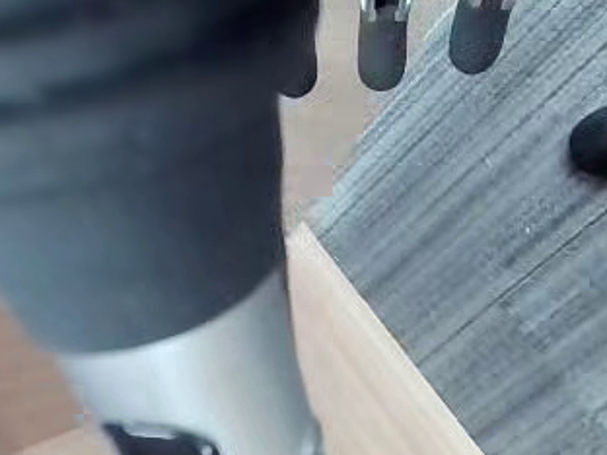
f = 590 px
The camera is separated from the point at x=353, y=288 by sixty-eight centimetres.
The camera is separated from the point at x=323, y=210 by seventy centimetres.
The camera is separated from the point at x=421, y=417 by sixty centimetres.
